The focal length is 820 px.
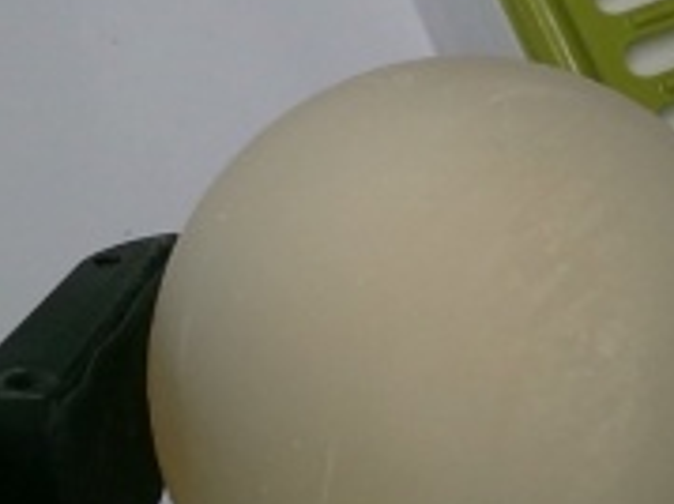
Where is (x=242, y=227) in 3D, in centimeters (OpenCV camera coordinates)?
(-0.9, -0.2, 7.7)

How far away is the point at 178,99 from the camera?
207mm

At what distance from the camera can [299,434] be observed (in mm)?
70

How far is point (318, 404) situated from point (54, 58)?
17.3cm

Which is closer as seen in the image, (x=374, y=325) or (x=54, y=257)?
(x=374, y=325)

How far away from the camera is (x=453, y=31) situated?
0.662 feet

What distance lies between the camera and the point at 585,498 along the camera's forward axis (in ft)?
0.217

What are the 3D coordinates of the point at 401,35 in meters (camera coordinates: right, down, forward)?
(0.016, -0.054, 0.203)

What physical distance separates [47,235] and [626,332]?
16.4 cm

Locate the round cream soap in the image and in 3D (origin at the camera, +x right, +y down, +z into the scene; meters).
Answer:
(476,370), at (0.012, 0.010, 0.067)

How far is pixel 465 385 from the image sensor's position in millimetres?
67

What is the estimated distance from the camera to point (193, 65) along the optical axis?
20.8 cm

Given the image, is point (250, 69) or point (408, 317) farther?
point (250, 69)

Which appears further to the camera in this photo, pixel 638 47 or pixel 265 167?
pixel 638 47

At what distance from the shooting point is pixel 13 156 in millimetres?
208

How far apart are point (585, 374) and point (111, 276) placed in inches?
1.90

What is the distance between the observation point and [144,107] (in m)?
0.207
